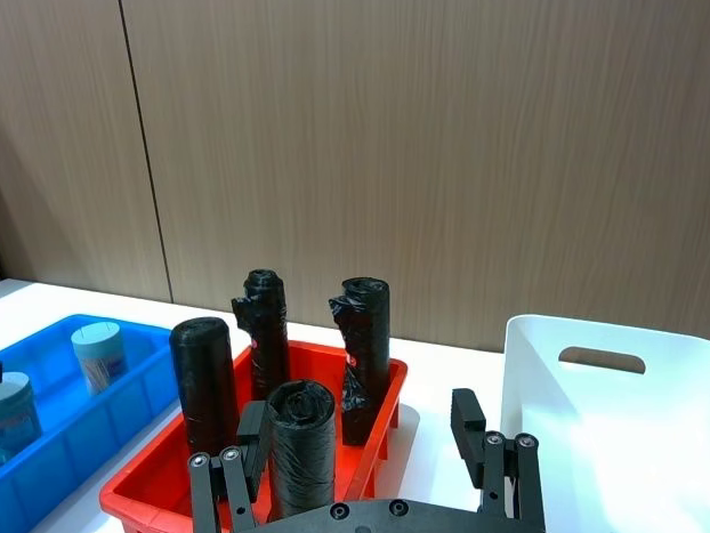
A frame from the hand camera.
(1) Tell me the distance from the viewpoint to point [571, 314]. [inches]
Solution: about 22.2 inches
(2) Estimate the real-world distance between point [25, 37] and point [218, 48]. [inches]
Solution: about 12.7 inches
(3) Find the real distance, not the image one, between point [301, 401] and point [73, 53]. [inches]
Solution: about 26.0 inches
